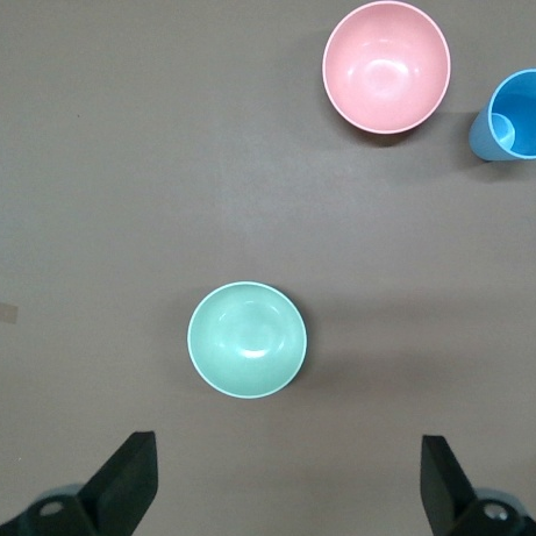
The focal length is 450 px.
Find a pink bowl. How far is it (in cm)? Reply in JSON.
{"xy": [385, 61], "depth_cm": 51.1}
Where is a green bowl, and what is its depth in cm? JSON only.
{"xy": [245, 330], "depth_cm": 55.9}
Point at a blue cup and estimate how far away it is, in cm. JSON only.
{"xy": [527, 119], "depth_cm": 49.9}
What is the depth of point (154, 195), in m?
0.544
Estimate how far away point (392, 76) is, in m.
0.515
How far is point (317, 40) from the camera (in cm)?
52.3
